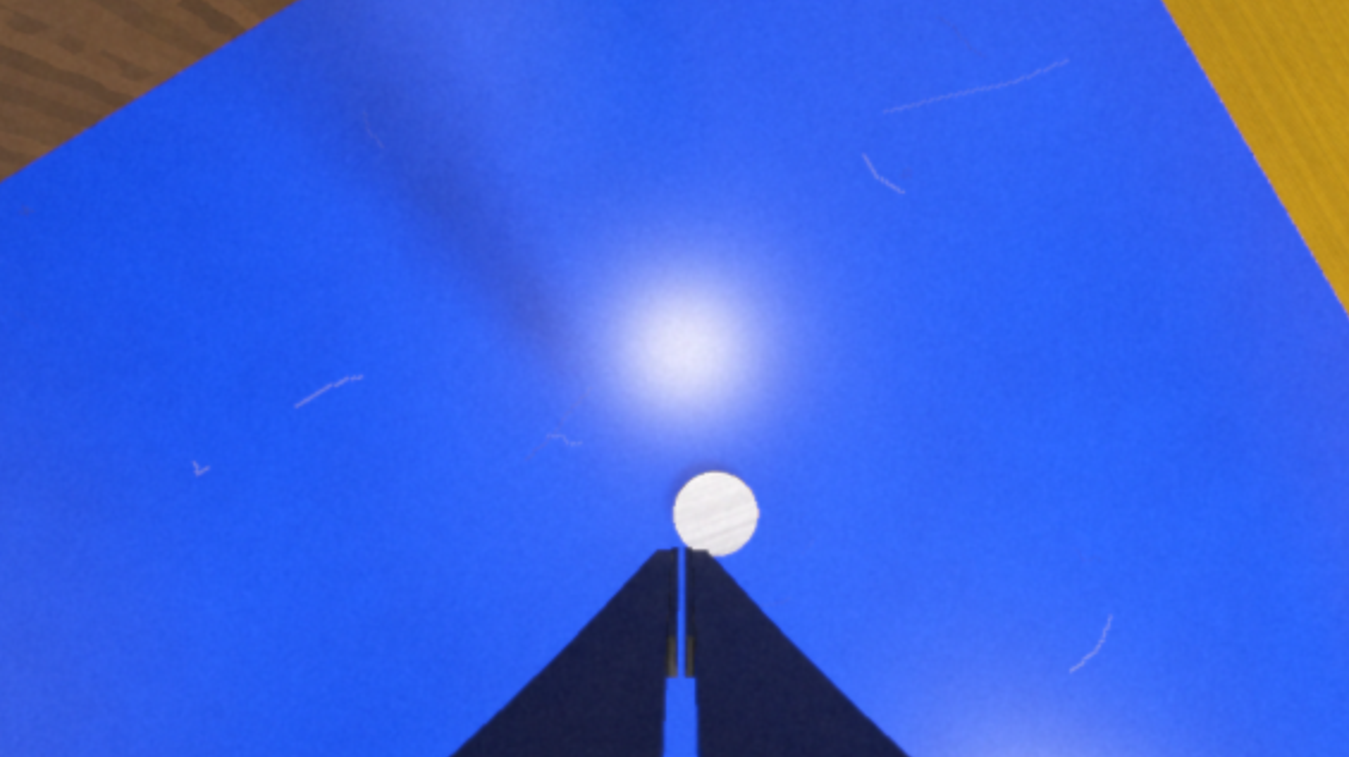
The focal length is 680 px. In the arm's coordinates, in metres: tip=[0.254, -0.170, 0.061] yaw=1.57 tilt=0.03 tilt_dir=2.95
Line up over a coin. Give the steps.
Coin: at (715, 512)
Going straight down, the gripper lands at: (681, 523)
Error right in the image ~ 0.009 m
Error up in the image ~ 0.004 m
Image right, in the arm's axes = (cos(yaw), sin(yaw)) = (cos(1.57), sin(1.57)) = (0.001, 1.000)
Image up, in the arm's axes = (-sin(yaw), cos(yaw)) = (-1.000, 0.001)
Move = error right * image right + error up * image up = 0.009 * (0.001, 1.000) + 0.004 * (-1.000, 0.001) = (-0.004, 0.009) m
New position = tip + move = (0.254, -0.170) + (-0.004, 0.009) = (0.250, -0.161) m
Length of the move = sqrt((-0.004)**2 + 0.009**2) = 0.010 m
Lined up already (within 0.02 m)? 0.010 < 0.02, so yes
